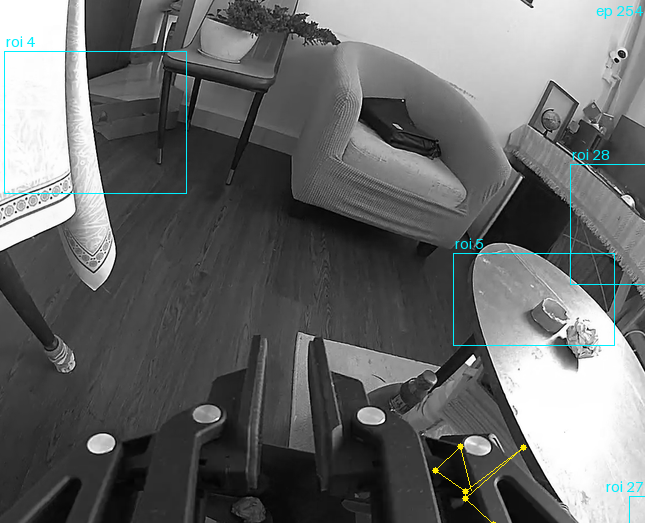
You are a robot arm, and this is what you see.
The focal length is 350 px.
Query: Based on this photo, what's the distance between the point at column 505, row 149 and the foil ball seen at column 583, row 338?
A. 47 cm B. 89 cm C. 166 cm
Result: C.
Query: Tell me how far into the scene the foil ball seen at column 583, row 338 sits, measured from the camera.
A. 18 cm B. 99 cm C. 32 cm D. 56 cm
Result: C.
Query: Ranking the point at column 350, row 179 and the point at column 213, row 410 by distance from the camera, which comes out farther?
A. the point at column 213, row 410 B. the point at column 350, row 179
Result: B.
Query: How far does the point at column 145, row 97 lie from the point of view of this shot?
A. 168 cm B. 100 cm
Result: A.
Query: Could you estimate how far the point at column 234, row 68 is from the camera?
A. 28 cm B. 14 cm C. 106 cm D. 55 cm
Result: C.
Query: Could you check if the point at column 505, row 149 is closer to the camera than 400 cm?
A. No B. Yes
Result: B.
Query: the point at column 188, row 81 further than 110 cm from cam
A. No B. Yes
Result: B.
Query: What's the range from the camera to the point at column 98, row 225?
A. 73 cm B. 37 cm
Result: B.
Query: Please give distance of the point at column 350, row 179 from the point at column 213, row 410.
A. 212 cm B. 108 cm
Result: B.
